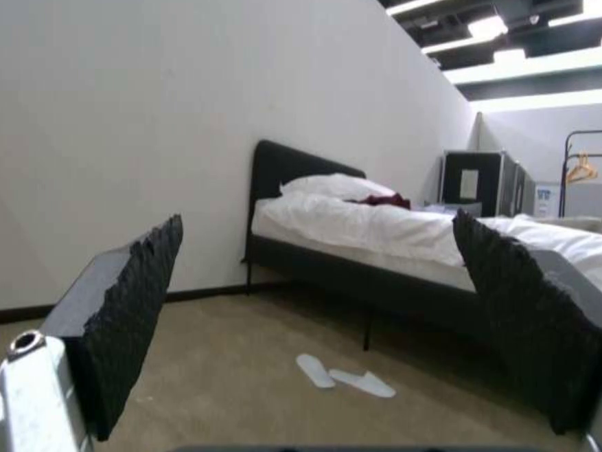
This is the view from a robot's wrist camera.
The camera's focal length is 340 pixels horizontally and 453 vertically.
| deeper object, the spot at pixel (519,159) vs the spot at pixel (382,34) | the spot at pixel (519,159) |
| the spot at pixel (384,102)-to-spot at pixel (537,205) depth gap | 0.76 metres |
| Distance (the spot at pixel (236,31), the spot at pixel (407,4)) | 5.40 metres |
